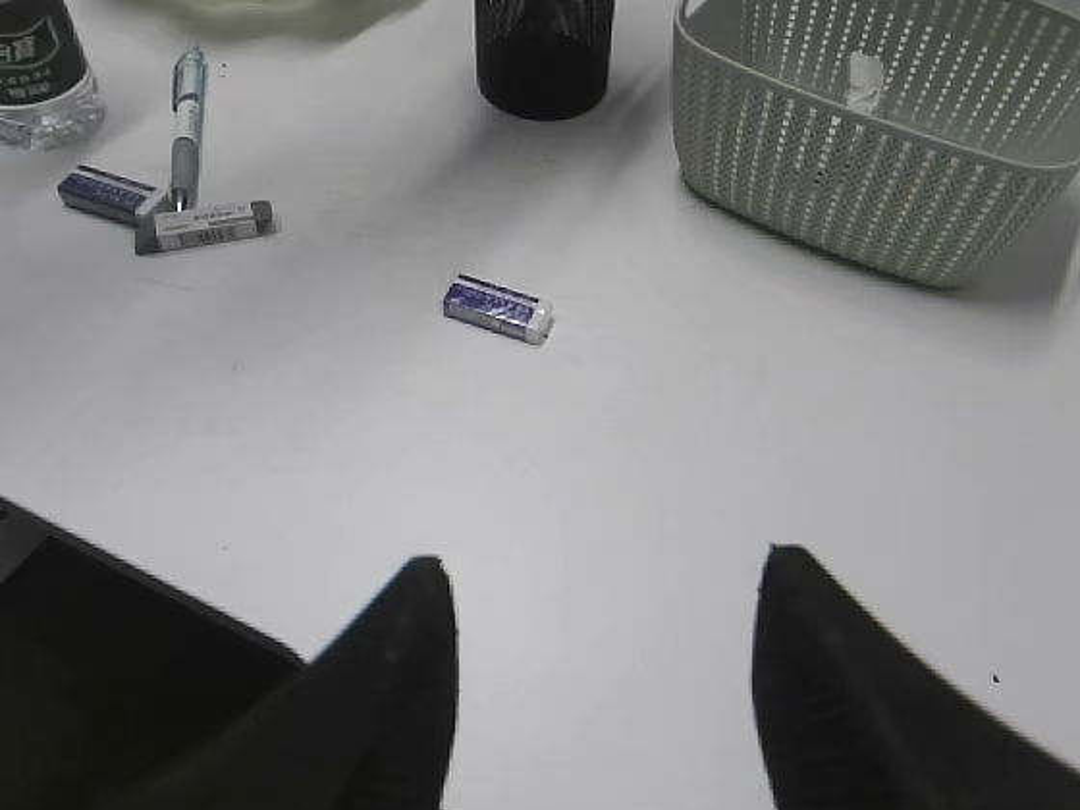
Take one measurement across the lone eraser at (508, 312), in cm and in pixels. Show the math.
Actual size ≈ 5.1 cm
Edge pixels: (447, 292), (553, 327)
Apparent size = √((553 − 447)² + (327 − 292)²) = 112 px
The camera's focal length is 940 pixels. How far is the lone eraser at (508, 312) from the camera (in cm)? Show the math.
Distance from the camera = focal length × actual size / apparent size = 940 × 5.1 / 112 = 42.8 cm
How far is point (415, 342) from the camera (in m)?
0.43
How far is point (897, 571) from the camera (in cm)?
37.7
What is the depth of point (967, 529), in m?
0.39
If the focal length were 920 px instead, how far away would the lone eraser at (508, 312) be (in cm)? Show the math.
Distance from the camera = focal length × actual size / apparent size = 920 × 5.1 / 112 = 41.9 cm
